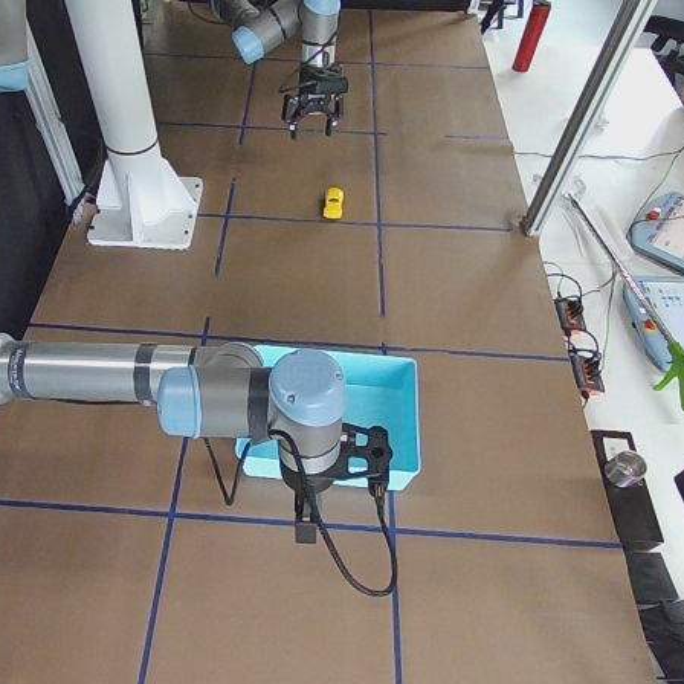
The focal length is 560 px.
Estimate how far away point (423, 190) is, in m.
1.551
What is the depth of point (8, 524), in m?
1.013
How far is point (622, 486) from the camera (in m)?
1.084
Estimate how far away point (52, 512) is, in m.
1.027
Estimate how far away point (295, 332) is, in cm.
126.1
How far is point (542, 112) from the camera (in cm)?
194.5
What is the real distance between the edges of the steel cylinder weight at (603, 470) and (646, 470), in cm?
9.0
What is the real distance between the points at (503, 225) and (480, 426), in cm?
61.5
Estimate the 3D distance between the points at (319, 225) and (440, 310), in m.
0.391
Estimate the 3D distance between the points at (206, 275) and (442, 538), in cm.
78.2
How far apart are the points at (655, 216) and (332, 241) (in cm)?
95.8
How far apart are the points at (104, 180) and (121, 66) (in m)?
0.348
